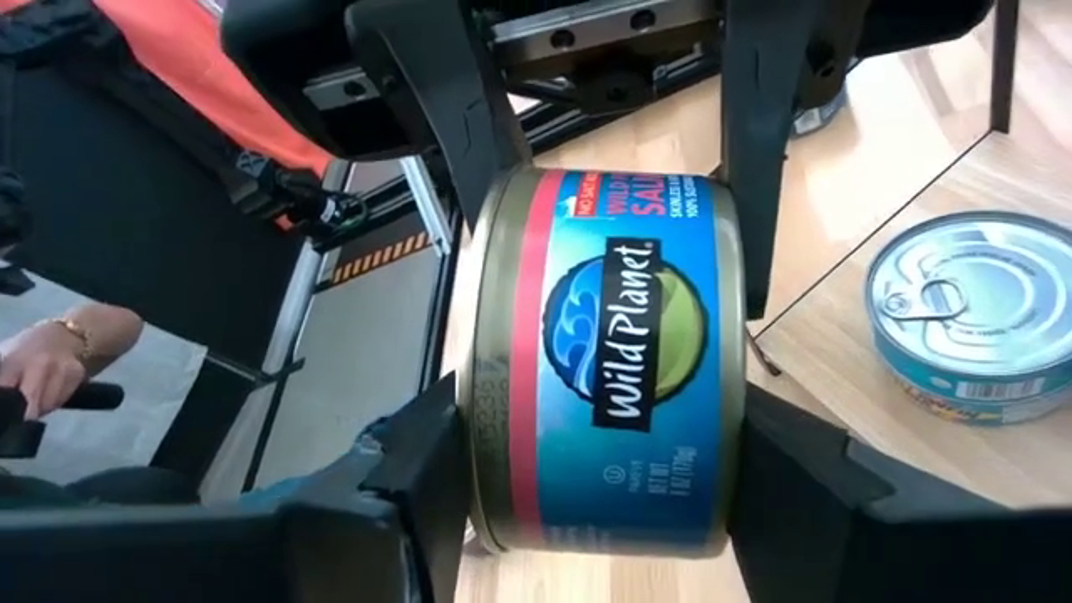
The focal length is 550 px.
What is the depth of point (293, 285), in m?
2.435
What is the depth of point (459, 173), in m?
0.121
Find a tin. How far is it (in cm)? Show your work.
Position in the image: (968, 277)
Edges: (968, 213), (968, 422)
Size in pixels = 422 - 213 = 209 px
Physical size: about 10.0 cm
Depth = focal length * physical size / size in pixels = 550 * 10.0 / 209 = 26.3 cm
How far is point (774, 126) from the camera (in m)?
0.104
